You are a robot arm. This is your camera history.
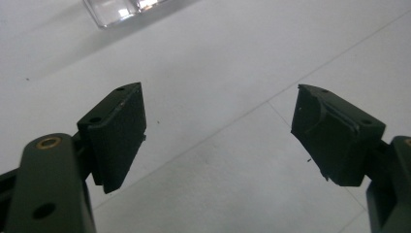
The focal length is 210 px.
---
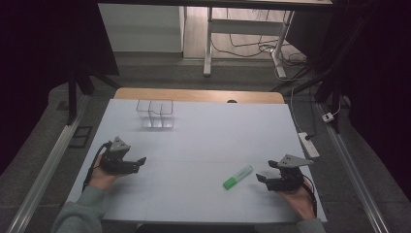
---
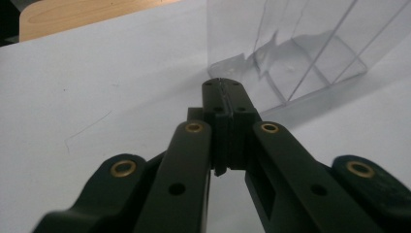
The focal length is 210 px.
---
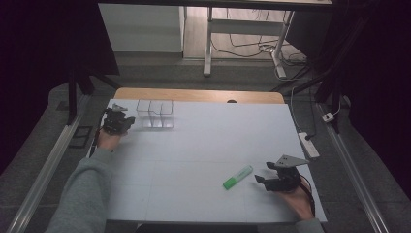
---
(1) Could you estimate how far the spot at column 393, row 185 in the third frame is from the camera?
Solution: About 56 mm.
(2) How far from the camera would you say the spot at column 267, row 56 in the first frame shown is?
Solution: About 185 mm.
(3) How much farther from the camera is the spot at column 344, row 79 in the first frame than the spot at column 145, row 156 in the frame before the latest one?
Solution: 31 mm.
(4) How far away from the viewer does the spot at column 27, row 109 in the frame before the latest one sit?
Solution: About 160 mm.
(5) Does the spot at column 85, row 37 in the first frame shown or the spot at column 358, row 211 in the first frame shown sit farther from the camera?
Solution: The spot at column 85, row 37 in the first frame shown.
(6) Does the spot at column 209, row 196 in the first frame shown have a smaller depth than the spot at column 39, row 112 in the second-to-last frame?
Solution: Yes.
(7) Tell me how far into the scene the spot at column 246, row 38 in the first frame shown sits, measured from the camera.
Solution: About 195 mm.
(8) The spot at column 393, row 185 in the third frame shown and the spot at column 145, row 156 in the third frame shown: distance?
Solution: About 127 mm.
